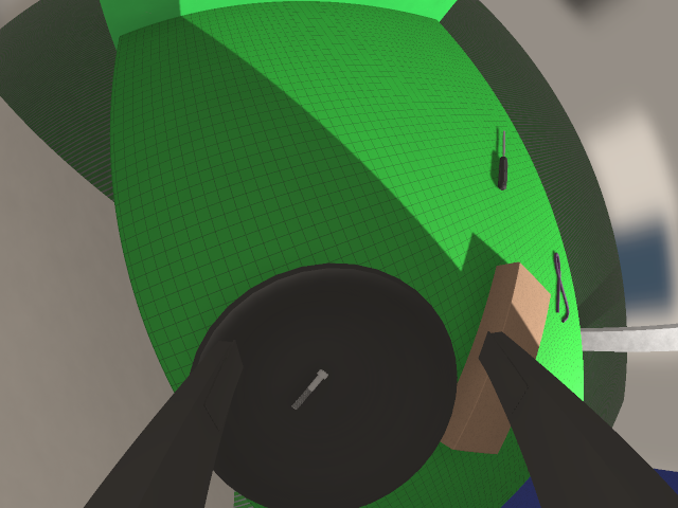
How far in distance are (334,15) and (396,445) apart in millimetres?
509

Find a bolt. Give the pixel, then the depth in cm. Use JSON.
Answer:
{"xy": [310, 388], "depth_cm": 17.9}

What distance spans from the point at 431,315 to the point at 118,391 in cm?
50.9

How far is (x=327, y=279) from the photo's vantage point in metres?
0.170

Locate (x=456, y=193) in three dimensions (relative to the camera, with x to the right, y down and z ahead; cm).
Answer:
(12.9, -6.7, 26.7)

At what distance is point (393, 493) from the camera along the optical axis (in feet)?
0.620

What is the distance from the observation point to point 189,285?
0.174 m

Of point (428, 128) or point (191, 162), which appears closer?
point (191, 162)

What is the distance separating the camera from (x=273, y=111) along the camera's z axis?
21.7cm

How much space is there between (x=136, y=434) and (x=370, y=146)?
56.5 centimetres

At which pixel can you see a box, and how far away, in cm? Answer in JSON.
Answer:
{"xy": [476, 394], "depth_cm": 19.9}

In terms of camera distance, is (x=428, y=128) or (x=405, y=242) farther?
(x=428, y=128)

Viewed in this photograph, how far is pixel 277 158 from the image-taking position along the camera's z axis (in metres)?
0.211

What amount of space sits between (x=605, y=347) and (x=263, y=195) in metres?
2.199

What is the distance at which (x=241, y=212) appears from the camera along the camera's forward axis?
0.195 m

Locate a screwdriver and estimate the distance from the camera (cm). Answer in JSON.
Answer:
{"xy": [503, 168], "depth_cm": 29.2}

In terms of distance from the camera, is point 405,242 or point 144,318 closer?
point 144,318

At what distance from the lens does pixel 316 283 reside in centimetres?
17.0

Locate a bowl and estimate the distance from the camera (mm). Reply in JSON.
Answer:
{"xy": [358, 399], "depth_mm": 194}

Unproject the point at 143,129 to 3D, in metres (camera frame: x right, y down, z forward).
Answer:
(-0.178, -0.113, 0.176)

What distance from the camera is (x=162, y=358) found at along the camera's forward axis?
6.21 inches
